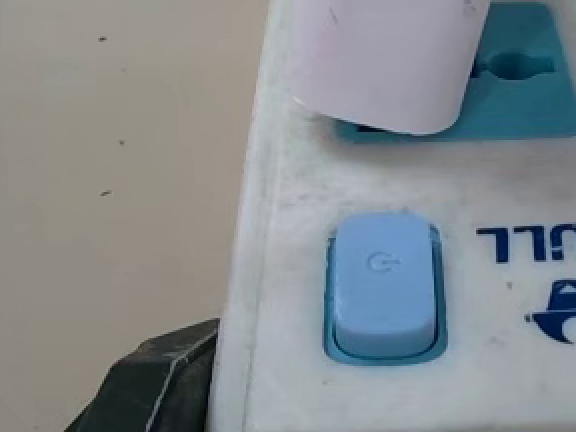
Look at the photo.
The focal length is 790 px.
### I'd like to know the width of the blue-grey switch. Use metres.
0.01 m.

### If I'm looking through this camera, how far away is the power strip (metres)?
0.08 m.

